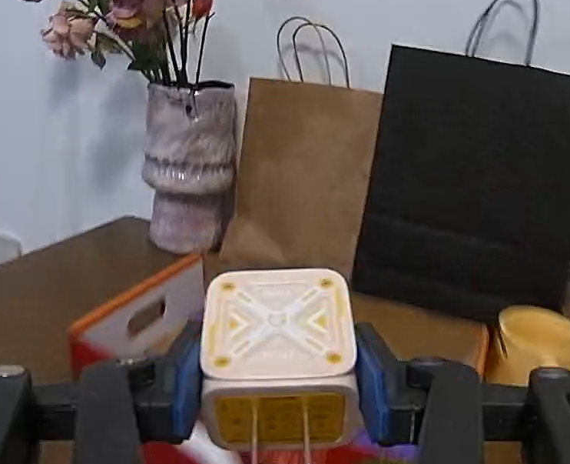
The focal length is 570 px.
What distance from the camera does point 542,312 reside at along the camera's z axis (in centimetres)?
56.6

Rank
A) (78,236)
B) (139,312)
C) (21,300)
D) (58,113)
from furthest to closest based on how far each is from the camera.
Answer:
(58,113)
(78,236)
(21,300)
(139,312)

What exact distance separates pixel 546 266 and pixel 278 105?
0.41m

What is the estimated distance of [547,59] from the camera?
637 mm

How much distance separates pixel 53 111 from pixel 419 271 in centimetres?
75.9

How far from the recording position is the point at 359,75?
752 millimetres

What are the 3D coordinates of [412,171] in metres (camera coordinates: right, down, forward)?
(0.146, -0.068, 0.645)

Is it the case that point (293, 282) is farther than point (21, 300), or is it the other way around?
point (21, 300)

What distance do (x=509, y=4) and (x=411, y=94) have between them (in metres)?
0.19

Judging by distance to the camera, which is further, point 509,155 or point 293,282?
point 509,155

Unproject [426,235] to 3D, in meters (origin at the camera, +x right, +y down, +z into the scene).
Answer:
(0.165, 0.005, 0.655)

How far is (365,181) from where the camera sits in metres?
0.71

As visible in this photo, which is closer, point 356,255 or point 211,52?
point 356,255

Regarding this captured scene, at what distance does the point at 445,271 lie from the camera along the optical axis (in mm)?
653

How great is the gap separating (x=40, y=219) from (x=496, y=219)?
908mm

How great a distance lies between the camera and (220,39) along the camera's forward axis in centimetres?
82.8

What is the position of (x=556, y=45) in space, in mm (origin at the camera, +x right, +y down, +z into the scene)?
(338, -227, 627)

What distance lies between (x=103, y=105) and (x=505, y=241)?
71.3 centimetres

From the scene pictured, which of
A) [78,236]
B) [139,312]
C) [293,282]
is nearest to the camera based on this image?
[293,282]

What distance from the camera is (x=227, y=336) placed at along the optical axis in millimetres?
121

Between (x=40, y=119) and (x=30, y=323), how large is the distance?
0.59m

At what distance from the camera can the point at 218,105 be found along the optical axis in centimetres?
76.4

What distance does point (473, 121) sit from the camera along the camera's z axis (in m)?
0.60
